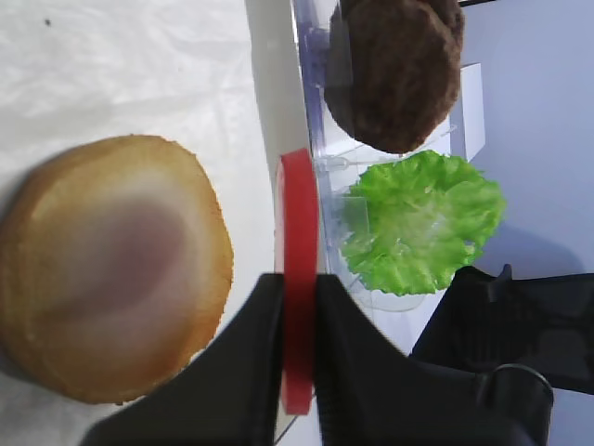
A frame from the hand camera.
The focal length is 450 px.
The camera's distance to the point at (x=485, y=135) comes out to 76.7 in.
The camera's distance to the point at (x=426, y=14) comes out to 10.0 in.
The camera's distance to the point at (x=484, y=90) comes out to 75.2 in.
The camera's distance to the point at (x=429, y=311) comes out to 21.9 in.
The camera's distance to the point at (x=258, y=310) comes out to 3.7 in.
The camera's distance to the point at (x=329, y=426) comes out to 3.4 in.
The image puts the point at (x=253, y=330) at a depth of 3.4 in.
